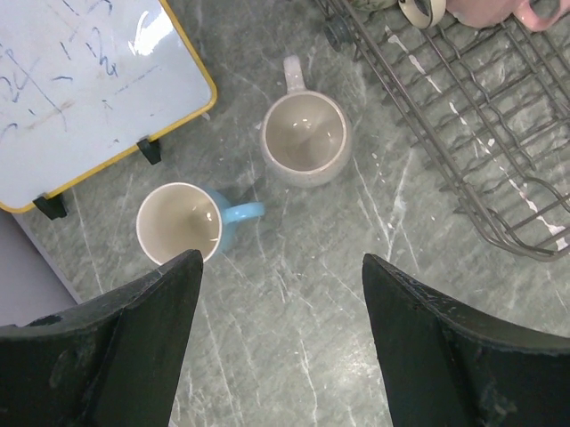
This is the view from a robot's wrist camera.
Query: Is the point at x=223, y=393 nearer to the camera than the point at x=158, y=320, or the other way round?
Result: the point at x=158, y=320
Query: In this image, which is closer: the point at x=481, y=37 or the point at x=93, y=244?
Result: the point at x=481, y=37
Query: Check whether the distance from the camera to the point at x=242, y=148 is below 20 cm.
Result: no
Query: Need depth of the point at x=428, y=221 from the camera.
Result: 39.8 cm
Query: Depth of the point at x=551, y=122 from the viewer?
Result: 37.1 cm
